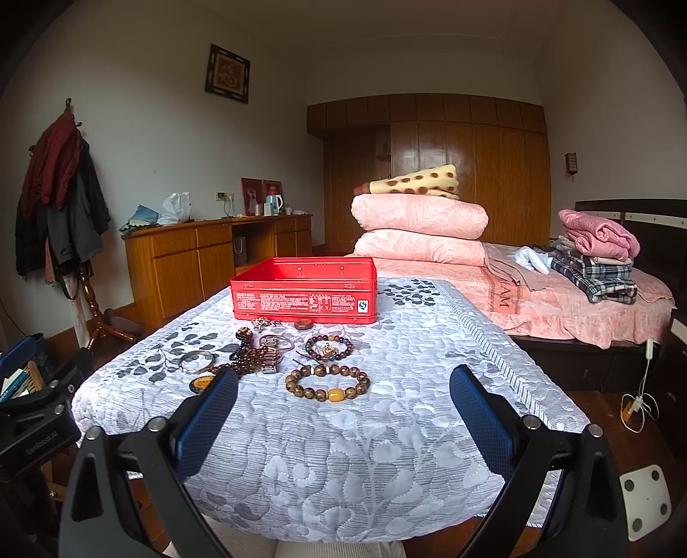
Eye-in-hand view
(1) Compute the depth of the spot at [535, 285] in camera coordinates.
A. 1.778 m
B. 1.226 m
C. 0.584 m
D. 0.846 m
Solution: D
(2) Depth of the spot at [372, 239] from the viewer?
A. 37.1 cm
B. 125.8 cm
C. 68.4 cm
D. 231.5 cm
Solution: B
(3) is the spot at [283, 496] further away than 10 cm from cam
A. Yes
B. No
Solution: A
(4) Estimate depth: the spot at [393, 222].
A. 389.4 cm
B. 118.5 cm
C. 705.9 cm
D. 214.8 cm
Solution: B
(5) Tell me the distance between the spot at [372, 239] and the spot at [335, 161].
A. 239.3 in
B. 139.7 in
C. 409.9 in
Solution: B
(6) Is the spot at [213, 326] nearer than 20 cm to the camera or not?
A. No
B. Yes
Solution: A
